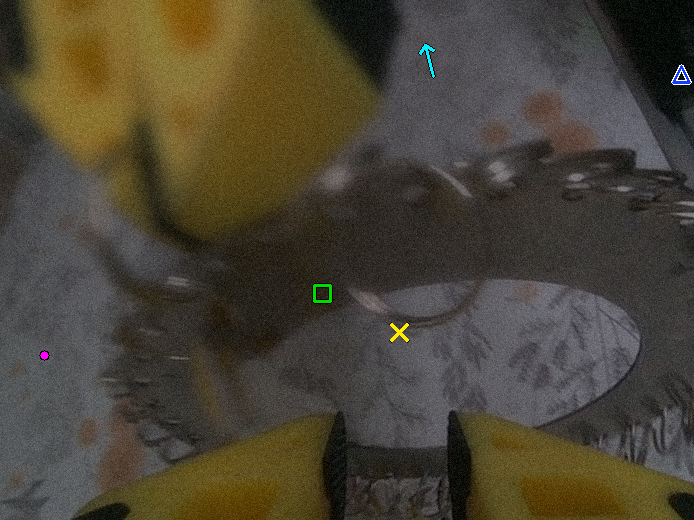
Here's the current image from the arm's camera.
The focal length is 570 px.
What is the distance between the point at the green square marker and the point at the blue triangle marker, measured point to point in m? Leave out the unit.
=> 0.342
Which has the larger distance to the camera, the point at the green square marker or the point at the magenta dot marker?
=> point at the magenta dot marker
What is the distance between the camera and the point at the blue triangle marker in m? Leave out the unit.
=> 0.336
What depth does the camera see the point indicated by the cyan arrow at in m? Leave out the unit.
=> 0.484
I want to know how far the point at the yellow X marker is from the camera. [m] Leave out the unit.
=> 0.371
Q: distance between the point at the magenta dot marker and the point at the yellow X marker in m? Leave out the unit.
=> 0.377
